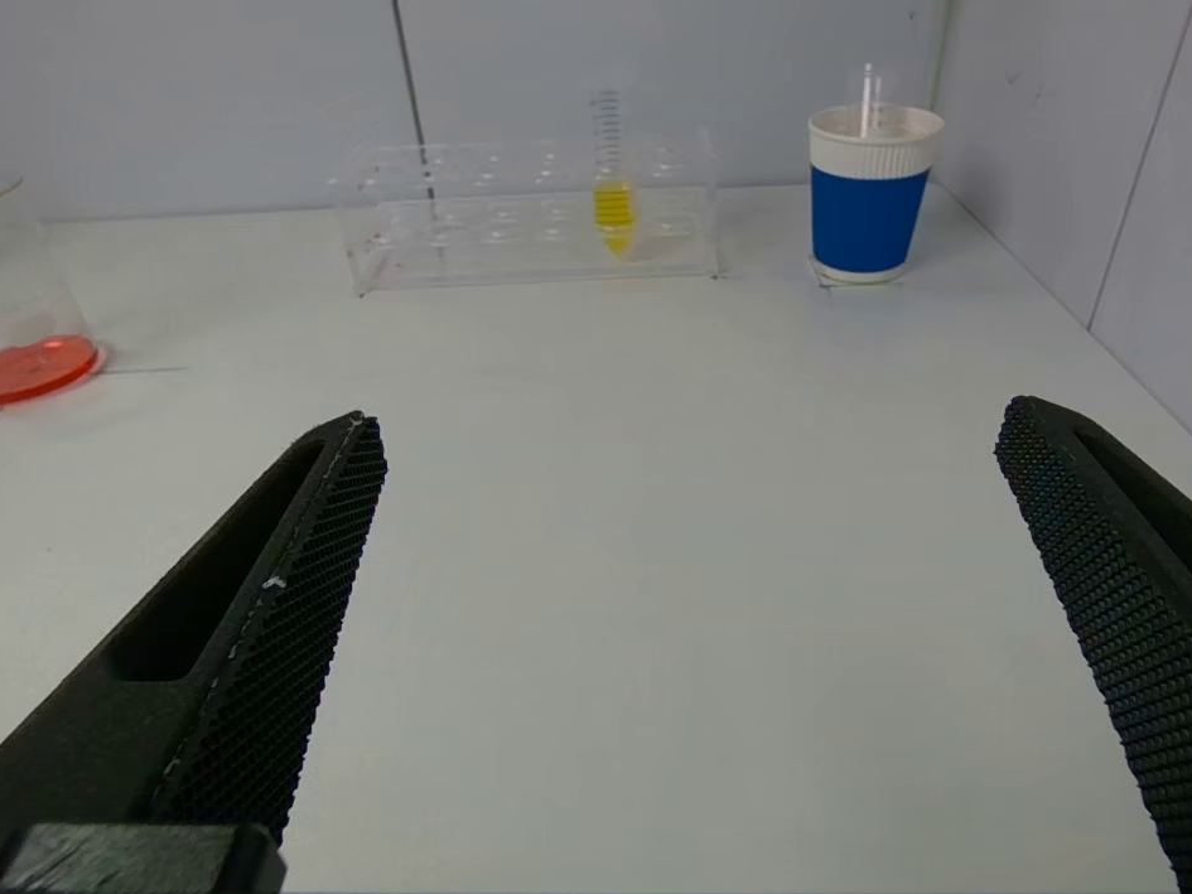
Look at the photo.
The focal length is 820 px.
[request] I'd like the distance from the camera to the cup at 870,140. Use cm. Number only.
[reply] 45
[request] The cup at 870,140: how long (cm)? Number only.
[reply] 11
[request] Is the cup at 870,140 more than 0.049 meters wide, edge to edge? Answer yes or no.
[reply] Yes.
